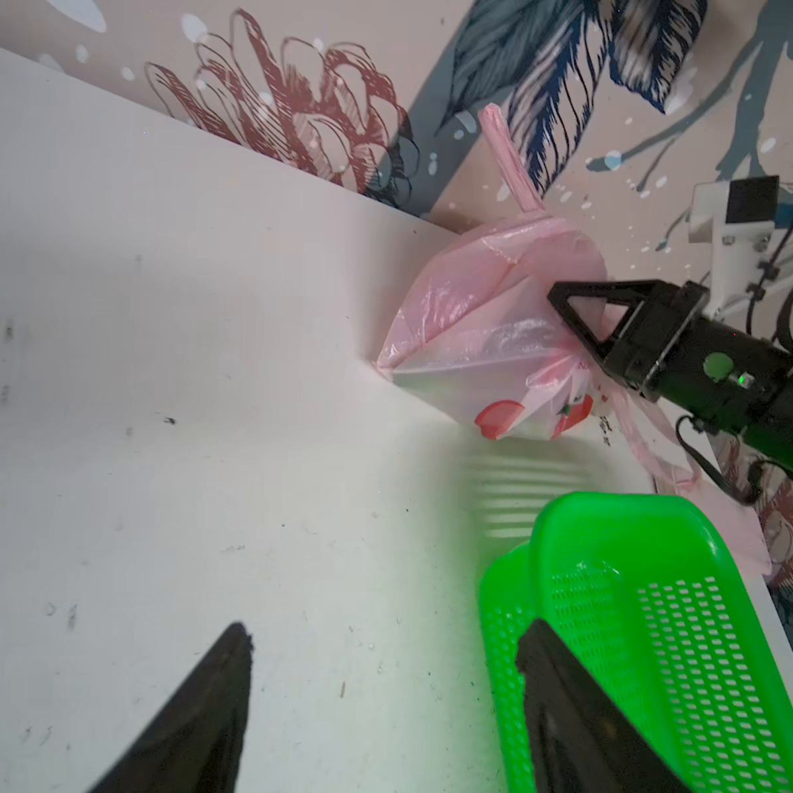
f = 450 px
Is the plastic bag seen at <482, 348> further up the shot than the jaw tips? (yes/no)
Yes
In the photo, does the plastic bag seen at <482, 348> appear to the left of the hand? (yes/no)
No
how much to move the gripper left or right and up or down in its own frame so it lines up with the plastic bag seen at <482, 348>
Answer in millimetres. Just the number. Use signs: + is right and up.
81, -45
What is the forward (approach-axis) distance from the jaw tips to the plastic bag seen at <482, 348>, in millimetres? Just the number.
267
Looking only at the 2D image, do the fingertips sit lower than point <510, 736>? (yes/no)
No
